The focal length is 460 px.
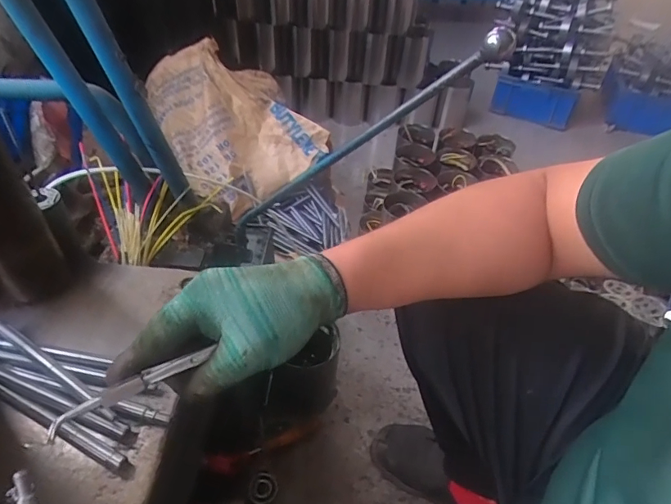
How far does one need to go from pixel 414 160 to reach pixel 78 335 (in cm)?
81.5

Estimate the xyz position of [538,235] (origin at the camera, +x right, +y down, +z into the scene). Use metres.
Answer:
(0.178, -0.015, 0.398)

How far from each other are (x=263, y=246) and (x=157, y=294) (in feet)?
1.156

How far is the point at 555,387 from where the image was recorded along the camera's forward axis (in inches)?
17.13

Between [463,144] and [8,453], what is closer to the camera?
[8,453]

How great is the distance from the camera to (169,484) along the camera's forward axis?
682 mm

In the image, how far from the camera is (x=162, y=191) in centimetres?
64.2

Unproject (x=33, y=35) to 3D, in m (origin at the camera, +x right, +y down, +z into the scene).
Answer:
(-0.312, -0.223, 0.469)

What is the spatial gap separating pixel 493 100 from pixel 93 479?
1646 millimetres

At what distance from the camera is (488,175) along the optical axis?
3.404 ft

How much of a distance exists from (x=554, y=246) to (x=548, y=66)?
143.0cm

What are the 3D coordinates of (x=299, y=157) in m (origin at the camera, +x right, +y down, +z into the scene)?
(-0.084, -0.222, 1.068)

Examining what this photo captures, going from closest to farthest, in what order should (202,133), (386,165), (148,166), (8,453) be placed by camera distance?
1. (8,453)
2. (148,166)
3. (202,133)
4. (386,165)

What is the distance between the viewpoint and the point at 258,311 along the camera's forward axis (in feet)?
1.001

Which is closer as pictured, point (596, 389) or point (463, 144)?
point (596, 389)

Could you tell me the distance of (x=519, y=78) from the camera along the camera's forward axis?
1.558 metres

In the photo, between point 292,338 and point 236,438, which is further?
point 236,438

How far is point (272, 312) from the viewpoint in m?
0.306

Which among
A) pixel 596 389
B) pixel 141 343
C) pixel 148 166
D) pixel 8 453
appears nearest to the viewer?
pixel 141 343

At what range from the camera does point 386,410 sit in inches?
34.22

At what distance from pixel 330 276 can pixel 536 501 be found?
258 millimetres

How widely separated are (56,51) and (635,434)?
2.024 feet

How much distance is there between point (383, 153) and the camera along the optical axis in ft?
4.584
